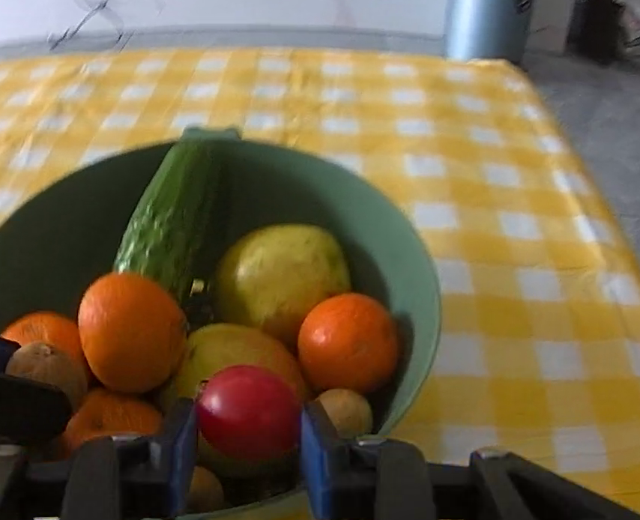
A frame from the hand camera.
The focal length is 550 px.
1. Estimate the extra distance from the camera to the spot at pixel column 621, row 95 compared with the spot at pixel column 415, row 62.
99.2 centimetres
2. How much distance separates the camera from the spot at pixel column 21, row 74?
53.1 centimetres
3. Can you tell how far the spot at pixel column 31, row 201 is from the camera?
24.5 centimetres
